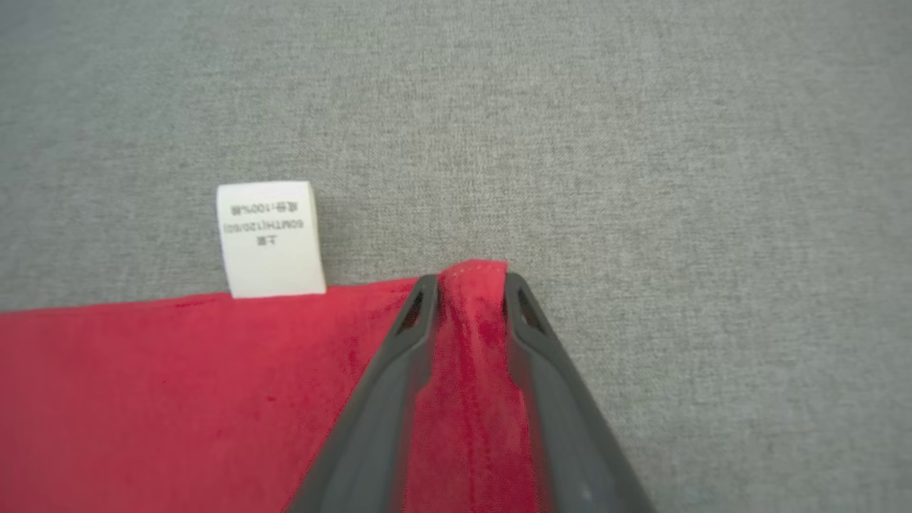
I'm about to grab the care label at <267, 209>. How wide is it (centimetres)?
2.6cm

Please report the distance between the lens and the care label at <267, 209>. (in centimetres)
9.2cm

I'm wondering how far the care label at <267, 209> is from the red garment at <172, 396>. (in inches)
2.4in

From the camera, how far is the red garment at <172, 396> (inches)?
3.8in

